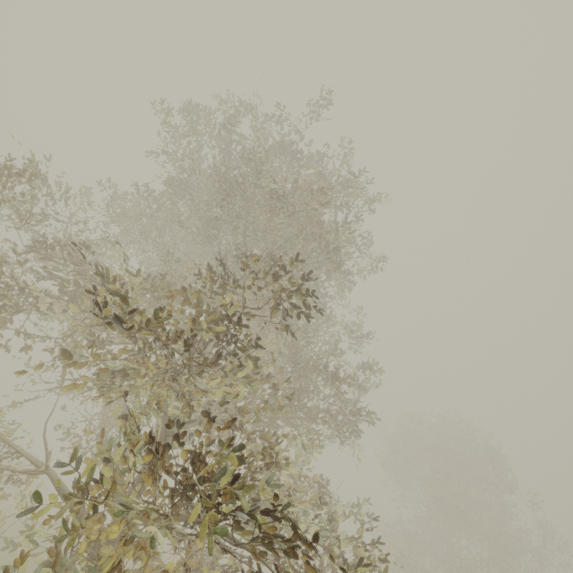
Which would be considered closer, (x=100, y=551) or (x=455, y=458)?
(x=100, y=551)

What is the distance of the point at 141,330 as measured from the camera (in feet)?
9.90

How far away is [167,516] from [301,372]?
6.49 m

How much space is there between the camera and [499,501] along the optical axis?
23.3 meters

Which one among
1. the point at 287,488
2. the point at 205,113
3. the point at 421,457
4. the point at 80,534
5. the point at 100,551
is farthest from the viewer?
the point at 421,457

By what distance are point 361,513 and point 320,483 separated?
4.12 feet

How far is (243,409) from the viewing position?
4488 mm

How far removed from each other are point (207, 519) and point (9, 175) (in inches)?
264

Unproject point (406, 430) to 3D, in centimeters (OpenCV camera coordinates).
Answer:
(1218, 1453, 2897)

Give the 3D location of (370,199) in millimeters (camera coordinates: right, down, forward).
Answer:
(2532, -2640, 8664)

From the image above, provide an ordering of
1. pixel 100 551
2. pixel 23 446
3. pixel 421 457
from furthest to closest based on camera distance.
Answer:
pixel 23 446, pixel 421 457, pixel 100 551

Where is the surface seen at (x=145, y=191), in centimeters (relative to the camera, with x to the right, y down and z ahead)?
(-421, -285, 856)

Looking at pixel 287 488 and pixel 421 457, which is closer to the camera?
pixel 287 488

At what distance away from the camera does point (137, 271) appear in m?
3.60

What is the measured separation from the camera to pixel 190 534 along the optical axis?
9.75ft

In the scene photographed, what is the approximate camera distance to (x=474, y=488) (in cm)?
2275

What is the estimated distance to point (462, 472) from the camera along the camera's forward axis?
25.0 metres

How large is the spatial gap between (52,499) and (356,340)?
1007 cm

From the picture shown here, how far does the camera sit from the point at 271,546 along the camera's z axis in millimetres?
2750

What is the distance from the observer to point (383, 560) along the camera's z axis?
216 inches

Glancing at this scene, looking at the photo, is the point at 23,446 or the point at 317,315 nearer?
the point at 317,315
